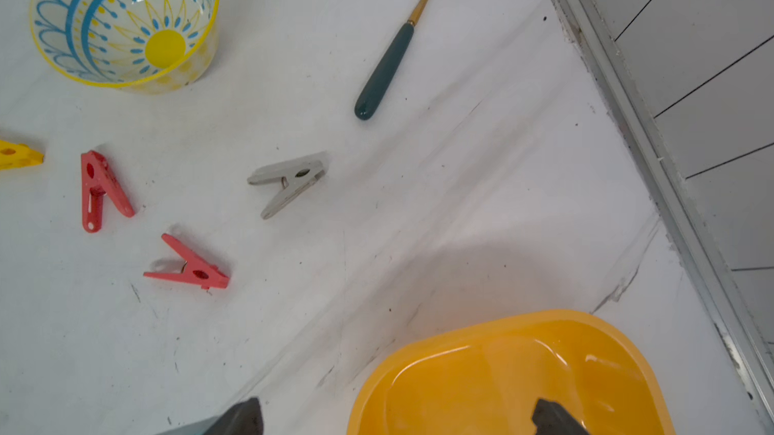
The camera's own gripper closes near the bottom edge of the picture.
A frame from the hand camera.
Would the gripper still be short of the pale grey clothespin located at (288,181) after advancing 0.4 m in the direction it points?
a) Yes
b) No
b

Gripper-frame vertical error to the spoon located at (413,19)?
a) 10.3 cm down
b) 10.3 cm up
b

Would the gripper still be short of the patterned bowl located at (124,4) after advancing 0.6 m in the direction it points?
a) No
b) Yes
a

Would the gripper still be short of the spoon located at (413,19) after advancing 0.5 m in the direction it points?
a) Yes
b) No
b

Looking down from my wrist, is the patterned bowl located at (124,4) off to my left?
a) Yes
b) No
a

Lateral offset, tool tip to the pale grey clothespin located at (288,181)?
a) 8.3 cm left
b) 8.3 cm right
a

